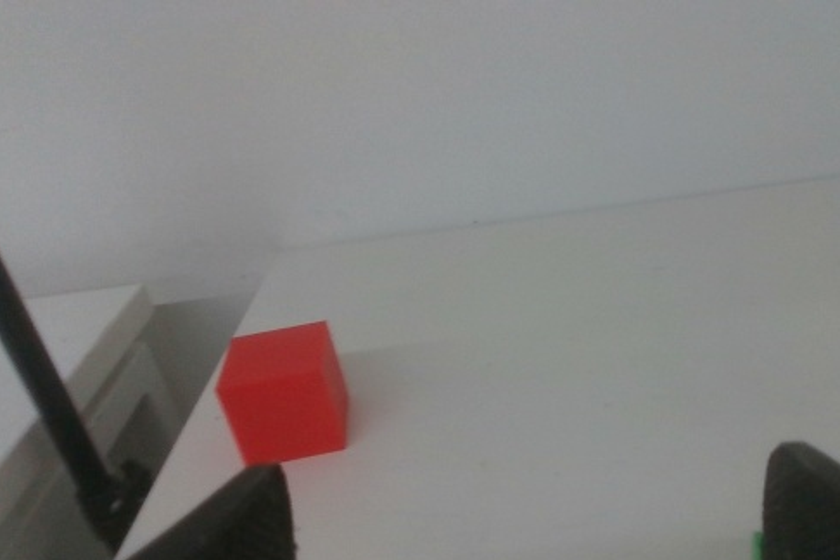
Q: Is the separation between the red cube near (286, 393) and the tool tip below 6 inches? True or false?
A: False.
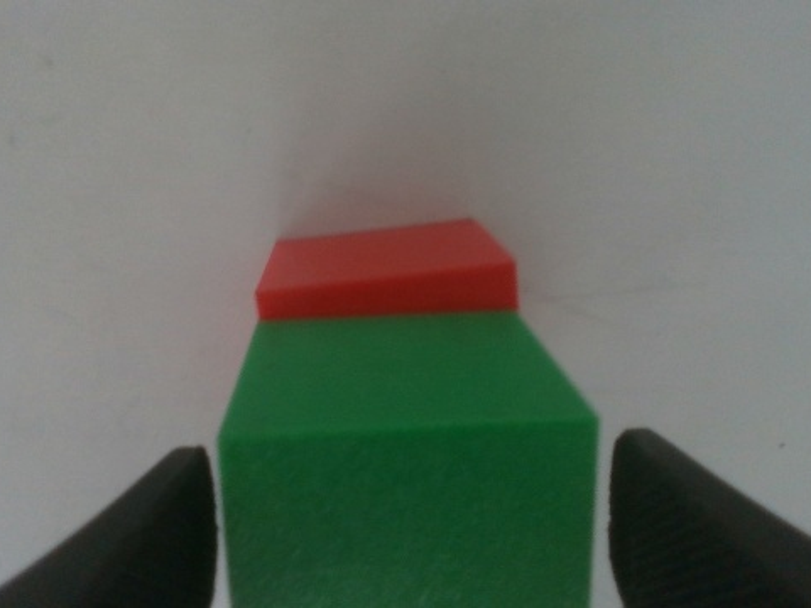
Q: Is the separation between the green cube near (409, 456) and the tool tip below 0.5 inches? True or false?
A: False.
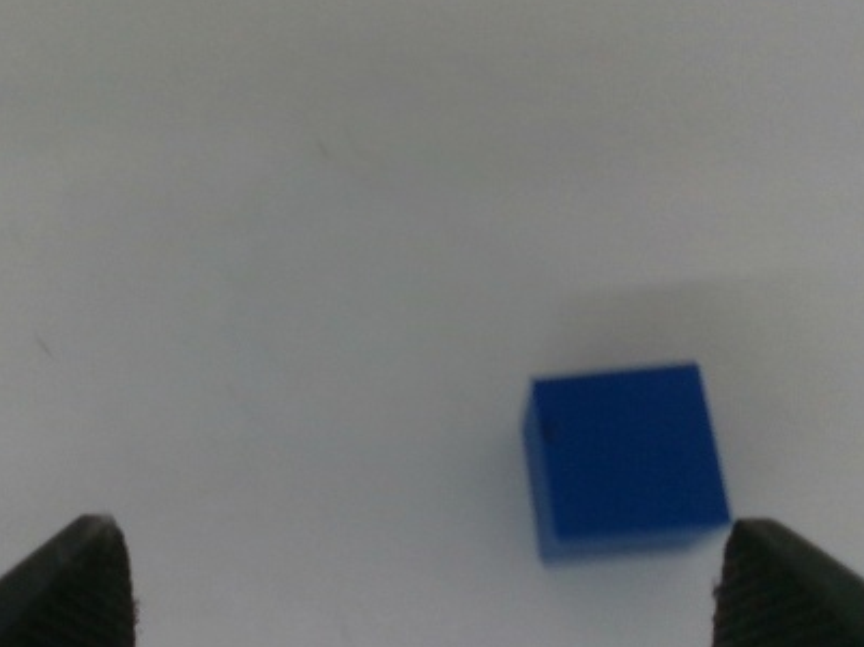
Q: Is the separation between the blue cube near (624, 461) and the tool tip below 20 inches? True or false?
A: True.
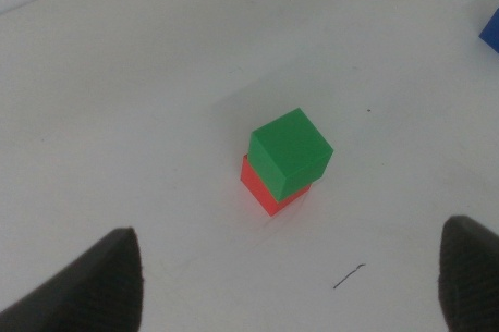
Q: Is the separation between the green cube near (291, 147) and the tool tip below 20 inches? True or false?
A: True.
